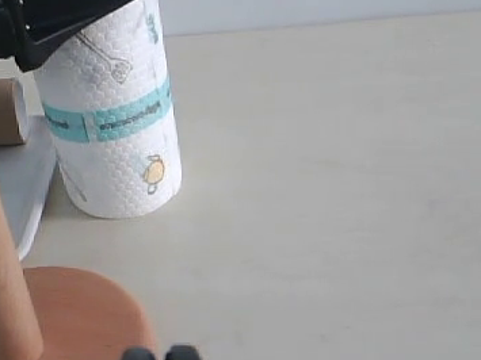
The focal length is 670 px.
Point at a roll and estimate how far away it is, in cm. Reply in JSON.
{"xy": [105, 90], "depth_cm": 38.3}
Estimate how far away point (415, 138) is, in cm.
47.0
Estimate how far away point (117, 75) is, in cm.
38.0
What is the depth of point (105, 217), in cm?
43.6
